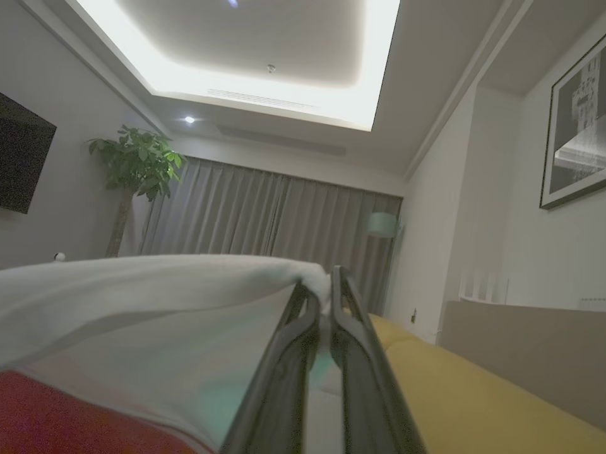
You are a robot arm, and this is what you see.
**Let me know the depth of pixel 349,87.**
103.5 in.

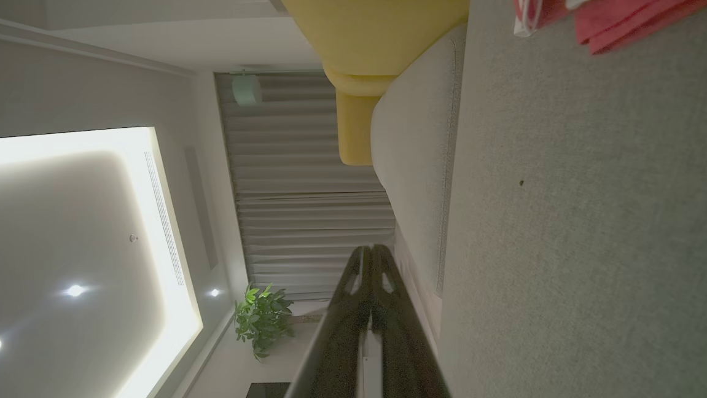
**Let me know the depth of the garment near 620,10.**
4.5 in.

